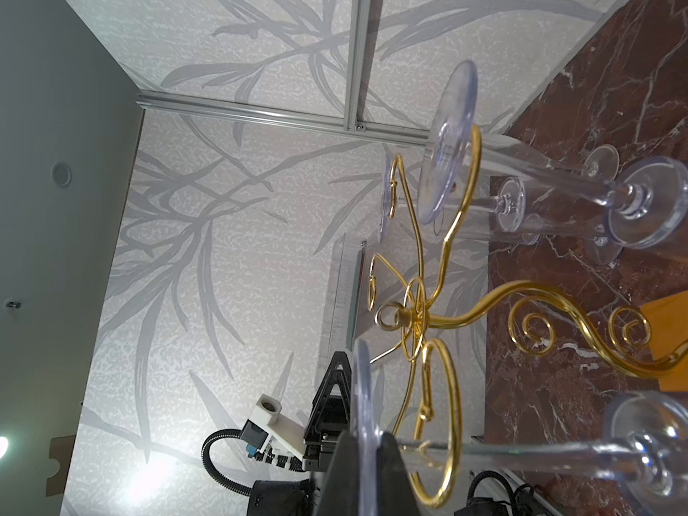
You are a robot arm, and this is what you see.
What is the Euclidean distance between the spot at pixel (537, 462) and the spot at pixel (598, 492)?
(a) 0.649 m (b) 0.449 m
b
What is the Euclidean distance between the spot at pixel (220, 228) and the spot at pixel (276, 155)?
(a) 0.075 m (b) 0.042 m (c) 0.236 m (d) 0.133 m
c
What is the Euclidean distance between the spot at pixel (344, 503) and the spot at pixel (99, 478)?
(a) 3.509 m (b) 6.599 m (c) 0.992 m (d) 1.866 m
c
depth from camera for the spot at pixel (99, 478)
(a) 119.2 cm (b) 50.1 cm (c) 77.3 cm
c
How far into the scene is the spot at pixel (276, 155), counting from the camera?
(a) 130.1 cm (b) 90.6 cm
b
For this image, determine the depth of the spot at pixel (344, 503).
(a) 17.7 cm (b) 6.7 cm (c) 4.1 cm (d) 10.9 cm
b
